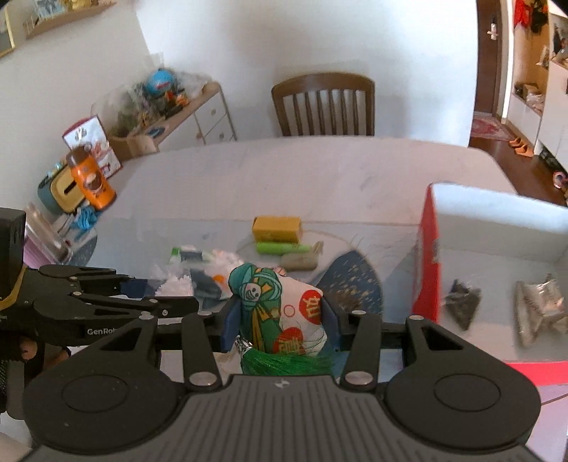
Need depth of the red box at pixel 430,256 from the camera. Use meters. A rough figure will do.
The depth is 0.24 m.
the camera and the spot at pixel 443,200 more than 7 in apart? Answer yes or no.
Yes
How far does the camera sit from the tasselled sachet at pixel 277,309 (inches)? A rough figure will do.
About 5 in.
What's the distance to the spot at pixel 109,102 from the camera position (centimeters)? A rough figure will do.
That's 81 cm.
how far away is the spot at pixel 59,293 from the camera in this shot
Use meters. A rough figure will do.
Somewhere near 0.15 m.
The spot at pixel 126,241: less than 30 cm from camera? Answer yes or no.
No
